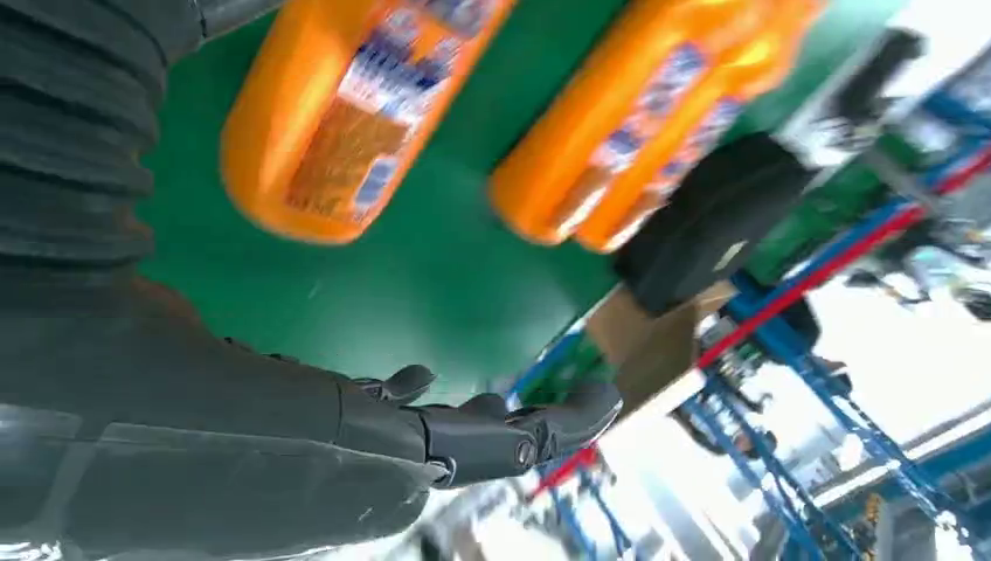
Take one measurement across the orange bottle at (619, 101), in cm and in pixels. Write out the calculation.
True size ≈ 7.3 cm
Edge pixels: (583, 68), (655, 133)
Size in the image = √((655 - 583)² + (133 - 68)²) = 97 px
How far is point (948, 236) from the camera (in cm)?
362.6
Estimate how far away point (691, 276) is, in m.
0.708
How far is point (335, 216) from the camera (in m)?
0.265
